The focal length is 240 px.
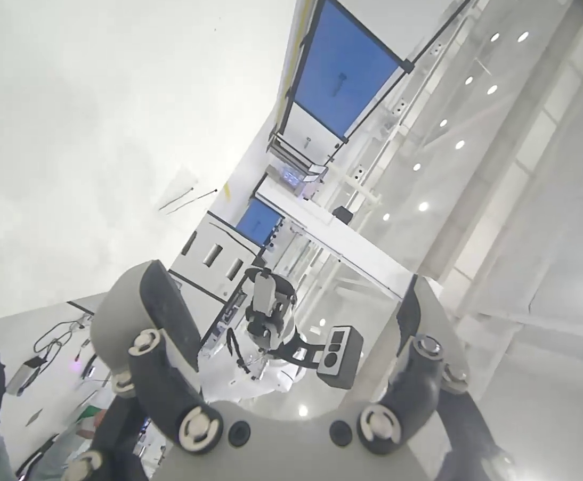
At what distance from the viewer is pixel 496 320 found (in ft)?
8.357

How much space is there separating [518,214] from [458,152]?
4.212 feet

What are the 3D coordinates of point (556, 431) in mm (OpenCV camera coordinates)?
(2046, 1481, 1853)

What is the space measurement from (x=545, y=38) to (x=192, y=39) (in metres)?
5.508

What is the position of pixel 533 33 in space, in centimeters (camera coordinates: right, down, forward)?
(349.8, -299.0, 367.3)

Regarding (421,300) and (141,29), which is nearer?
(421,300)

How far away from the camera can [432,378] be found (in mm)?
69

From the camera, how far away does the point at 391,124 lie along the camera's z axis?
4.428 m

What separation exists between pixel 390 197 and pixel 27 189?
486.1 cm

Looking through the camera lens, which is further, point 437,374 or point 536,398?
point 536,398

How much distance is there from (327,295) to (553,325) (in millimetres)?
2861

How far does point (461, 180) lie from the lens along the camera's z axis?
347.5 centimetres

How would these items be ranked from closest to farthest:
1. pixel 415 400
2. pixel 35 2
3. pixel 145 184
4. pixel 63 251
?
pixel 415 400 < pixel 35 2 < pixel 63 251 < pixel 145 184

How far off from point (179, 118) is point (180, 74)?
69 mm

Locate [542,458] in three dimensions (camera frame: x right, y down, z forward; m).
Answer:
(1.928, 1.689, 1.834)

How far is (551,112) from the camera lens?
320.9cm

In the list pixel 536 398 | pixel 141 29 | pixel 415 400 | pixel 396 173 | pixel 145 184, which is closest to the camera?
pixel 415 400

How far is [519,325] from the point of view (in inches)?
93.29

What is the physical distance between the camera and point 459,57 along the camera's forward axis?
4.294 m

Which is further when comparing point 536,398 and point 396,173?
point 396,173

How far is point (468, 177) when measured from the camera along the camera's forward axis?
3.423 metres

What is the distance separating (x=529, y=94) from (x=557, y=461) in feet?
13.762

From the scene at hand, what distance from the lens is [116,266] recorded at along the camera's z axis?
429 mm
